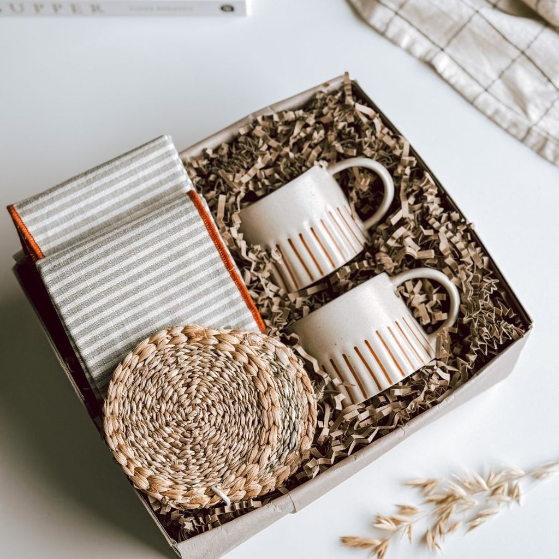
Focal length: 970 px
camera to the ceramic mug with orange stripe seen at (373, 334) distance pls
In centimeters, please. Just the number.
59.1
